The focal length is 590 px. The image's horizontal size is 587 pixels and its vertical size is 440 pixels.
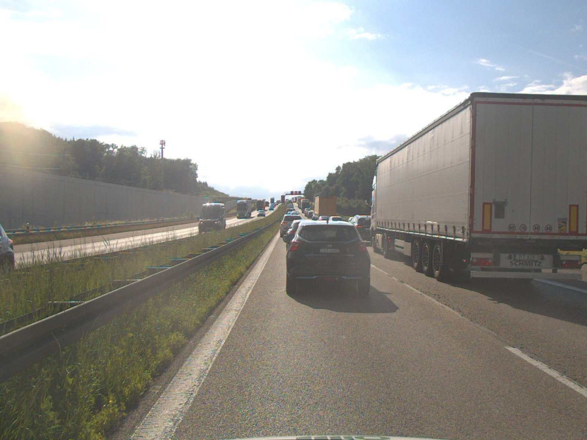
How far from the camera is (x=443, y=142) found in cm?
1462

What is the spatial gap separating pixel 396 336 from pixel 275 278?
7718 millimetres

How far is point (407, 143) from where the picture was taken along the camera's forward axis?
62.4 ft

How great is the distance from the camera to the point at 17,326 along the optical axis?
4871 millimetres

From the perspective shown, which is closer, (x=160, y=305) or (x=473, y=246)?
(x=160, y=305)

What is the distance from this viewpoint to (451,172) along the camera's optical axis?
1385cm

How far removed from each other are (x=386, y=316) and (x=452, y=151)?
5.88m

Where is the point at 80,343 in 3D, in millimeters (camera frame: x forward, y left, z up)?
(5457, 1940, -1074)

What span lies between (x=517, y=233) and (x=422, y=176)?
16.2 ft

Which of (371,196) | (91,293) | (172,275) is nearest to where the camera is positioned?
(91,293)

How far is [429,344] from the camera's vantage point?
24.2 feet

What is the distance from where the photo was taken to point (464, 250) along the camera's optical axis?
14523mm

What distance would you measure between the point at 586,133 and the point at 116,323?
10.2 meters

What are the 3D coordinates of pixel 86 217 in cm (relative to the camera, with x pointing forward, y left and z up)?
(7262, 2503, 32)

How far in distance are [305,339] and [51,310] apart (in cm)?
317

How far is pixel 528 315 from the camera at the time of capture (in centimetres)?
949

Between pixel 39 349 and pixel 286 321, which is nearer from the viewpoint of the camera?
pixel 39 349

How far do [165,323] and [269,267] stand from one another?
1151 cm

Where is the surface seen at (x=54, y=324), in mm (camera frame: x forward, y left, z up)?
(4639, 1841, -769)

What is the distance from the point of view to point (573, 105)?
475 inches

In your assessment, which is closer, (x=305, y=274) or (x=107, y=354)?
(x=107, y=354)

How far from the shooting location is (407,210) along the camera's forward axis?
742 inches

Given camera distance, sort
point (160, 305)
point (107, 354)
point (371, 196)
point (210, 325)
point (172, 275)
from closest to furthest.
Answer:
point (107, 354) → point (160, 305) → point (210, 325) → point (172, 275) → point (371, 196)
